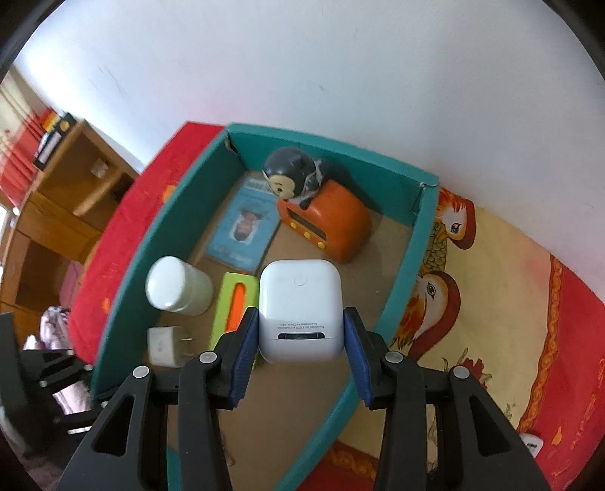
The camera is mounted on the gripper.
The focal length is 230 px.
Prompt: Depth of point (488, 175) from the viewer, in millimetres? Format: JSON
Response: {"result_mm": 136}

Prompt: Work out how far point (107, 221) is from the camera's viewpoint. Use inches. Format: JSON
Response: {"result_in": 49.0}

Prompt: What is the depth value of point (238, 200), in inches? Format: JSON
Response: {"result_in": 8.2}

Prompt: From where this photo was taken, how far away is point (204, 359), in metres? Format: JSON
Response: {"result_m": 0.073}

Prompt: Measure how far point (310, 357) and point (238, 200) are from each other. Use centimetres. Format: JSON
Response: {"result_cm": 15.8}

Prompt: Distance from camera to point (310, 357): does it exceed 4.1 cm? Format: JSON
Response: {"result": true}

